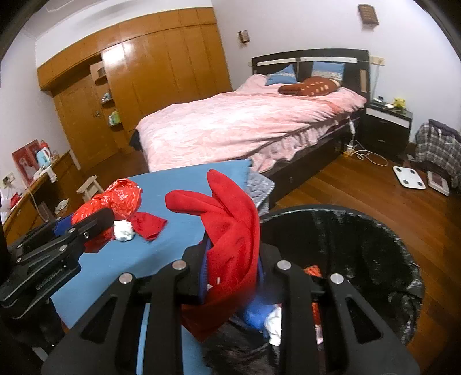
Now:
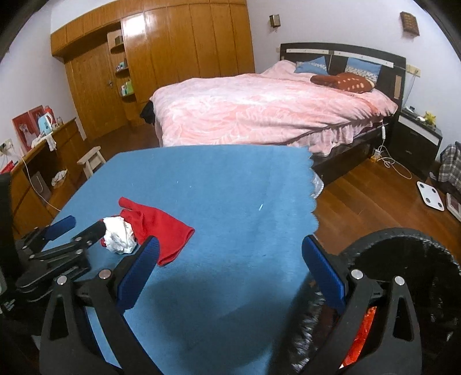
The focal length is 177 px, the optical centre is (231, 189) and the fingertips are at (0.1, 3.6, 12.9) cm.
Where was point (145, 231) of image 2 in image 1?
[138, 225]
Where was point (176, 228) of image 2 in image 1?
[156, 221]
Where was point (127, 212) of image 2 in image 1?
[127, 216]
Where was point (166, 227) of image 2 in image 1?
[150, 221]
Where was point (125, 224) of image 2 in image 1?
[127, 222]
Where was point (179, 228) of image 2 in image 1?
[158, 221]
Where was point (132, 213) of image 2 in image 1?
[131, 216]
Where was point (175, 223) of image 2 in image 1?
[156, 218]
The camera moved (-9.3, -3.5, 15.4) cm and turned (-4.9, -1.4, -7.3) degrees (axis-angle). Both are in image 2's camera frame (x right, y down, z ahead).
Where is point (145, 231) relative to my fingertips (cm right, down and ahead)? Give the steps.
Same point in image 1: (138, 225)
Lens distortion: large, but it has little effect on this depth
Corrected for the turn = (138, 225) rotated by (4.9, 1.4, 7.3) degrees = (142, 198)
Disparity in y = 198 - 231 = -33 px
Pixels from centre = 198 - 189 = 9 px
Depth = (focal length * move down - pixels from centre * move ahead) / disparity = (177 * (-3.5) - 9 * 15.4) / (-33) = (-619.5 - 138.6) / (-33) = -758.1 / (-33) = 23.0 cm
Right of the camera ~ -12.5 cm
Down from the camera ~ 6.2 cm
Offset = (right, down, depth) - fingertips = (-12.5, 6.2, 23.0) - (0.1, 3.6, 12.9) = (-12.6, 2.6, 10.1) cm
Is that point where the fingertips would close? no
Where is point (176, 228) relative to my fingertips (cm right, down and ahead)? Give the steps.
Same point in image 1: (156, 221)
Lens distortion: small
Corrected for the turn = (156, 221) rotated by (4.9, 1.4, 7.3) degrees = (159, 196)
Disparity in y = 196 - 228 = -32 px
Pixels from centre = 196 - 189 = 7 px
Depth = (focal length * move down - pixels from centre * move ahead) / disparity = (177 * (-3.5) - 7 * 15.4) / (-32) = (-619.5 - 107.8) / (-32) = -727.3 / (-32) = 22.7 cm
Right of the camera ~ -7.4 cm
Down from the camera ~ 5.3 cm
Offset = (right, down, depth) - fingertips = (-7.4, 5.3, 22.7) - (0.1, 3.6, 12.9) = (-7.5, 1.7, 9.8) cm
Is that point where the fingertips would close? no
